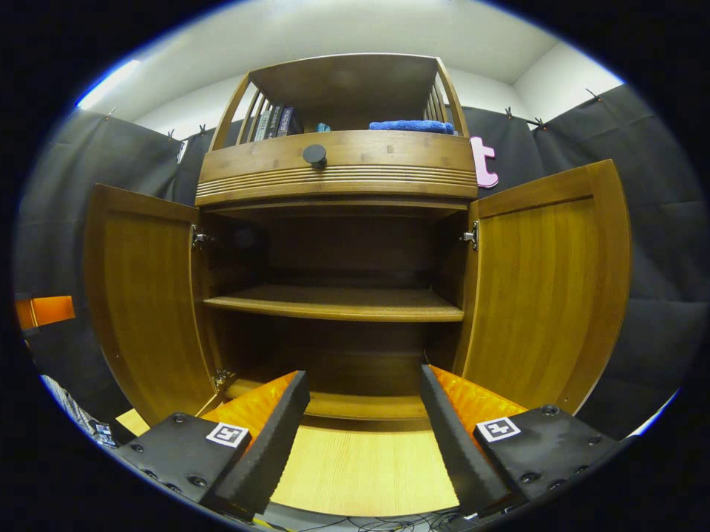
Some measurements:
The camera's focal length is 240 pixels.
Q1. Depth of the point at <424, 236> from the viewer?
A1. 746 mm

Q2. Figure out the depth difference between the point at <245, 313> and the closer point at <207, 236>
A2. 192 mm

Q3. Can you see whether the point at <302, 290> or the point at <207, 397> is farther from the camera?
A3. the point at <302, 290>

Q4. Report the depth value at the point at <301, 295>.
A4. 581 mm

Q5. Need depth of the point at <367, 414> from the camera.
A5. 457 mm

